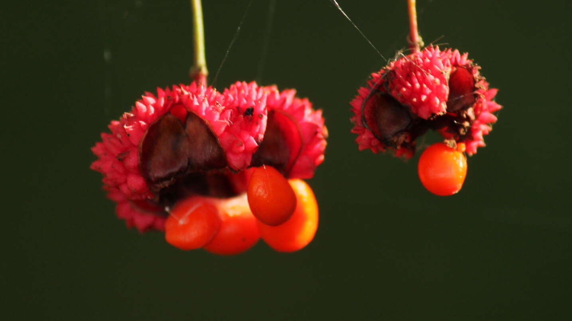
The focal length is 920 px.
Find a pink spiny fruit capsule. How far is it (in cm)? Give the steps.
Location: (204, 149)
Edges: (93, 168), (323, 120)
Size in the image = √((323 - 93)² + (168 - 120)²) = 235 px
True size ≈ 1.9 cm
Depth = focal length × true size / size in the image = 920 × 1.9 / 235 = 7.4 cm
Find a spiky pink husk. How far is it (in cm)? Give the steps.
Location: (221, 124)
Edges: (91, 167), (320, 110)
Size in the image = √((320 - 91)² + (167 - 110)²) = 236 px
True size ≈ 1.9 cm
Depth = focal length × true size / size in the image = 920 × 1.9 / 236 = 7.4 cm
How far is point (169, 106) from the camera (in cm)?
7.4
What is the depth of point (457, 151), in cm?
7.8
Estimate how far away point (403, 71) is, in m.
0.076
